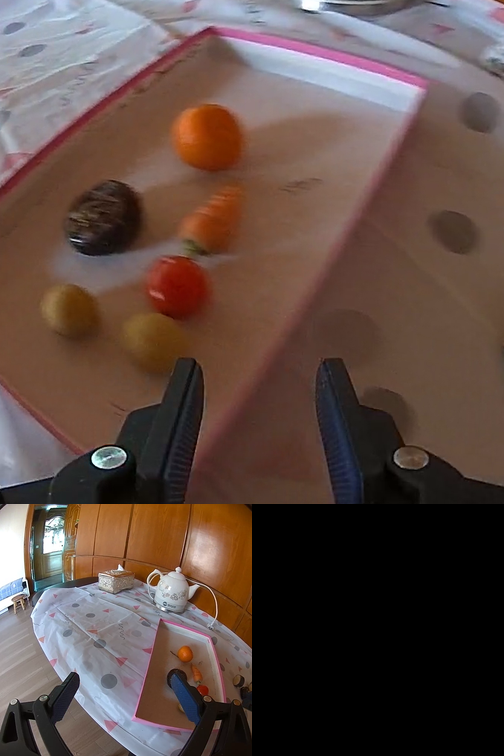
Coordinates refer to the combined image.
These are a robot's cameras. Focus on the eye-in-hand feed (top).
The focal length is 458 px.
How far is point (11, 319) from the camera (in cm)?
21.9
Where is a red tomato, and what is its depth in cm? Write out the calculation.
Location: (177, 287)
Opposite edges: (148, 273), (208, 301)
Size in pixels = √((208 − 148)² + (301 − 273)²) = 66 px
Real size ≈ 3.1 cm
Distance from the camera = focal length × real size ÷ size in pixels = 458 × 3.1 ÷ 66 = 21.5 cm
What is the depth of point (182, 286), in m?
0.203
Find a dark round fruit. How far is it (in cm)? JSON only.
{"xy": [103, 217], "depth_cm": 22.9}
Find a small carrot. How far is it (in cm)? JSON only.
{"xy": [215, 220], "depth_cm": 23.1}
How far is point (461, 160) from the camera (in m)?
0.282
